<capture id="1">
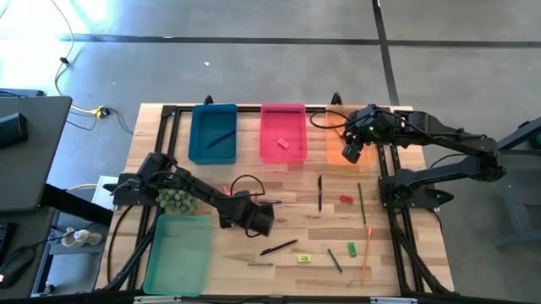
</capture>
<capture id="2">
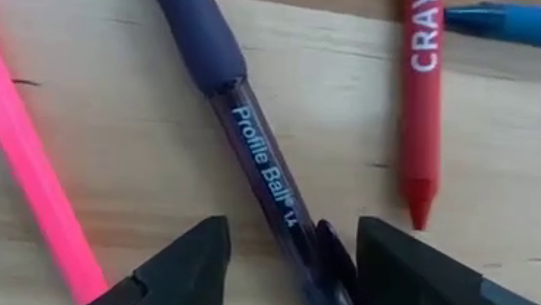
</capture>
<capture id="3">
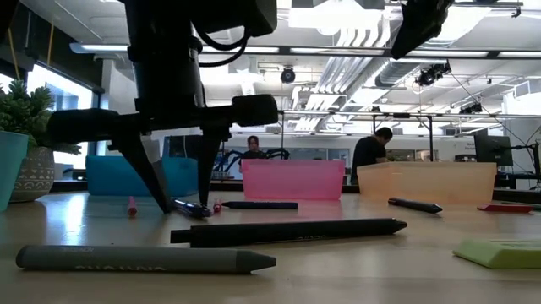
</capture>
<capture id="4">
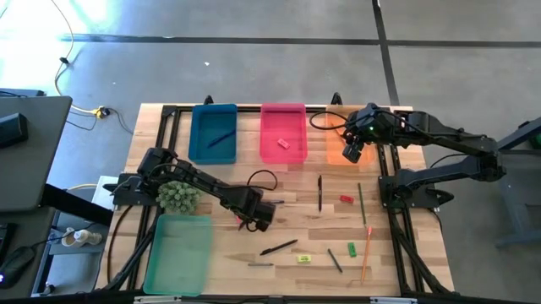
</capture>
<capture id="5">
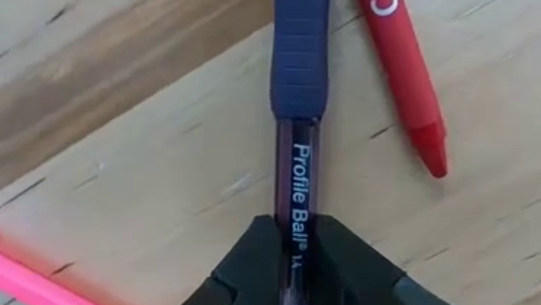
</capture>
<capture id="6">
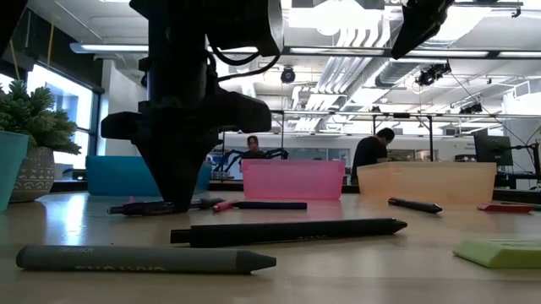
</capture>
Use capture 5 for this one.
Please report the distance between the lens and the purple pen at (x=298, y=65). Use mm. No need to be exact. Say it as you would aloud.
Ninety-three millimetres

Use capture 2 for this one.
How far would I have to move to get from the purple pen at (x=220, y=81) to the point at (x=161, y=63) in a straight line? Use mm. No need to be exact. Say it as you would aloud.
Fifteen millimetres

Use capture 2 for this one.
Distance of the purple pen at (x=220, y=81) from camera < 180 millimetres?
Yes

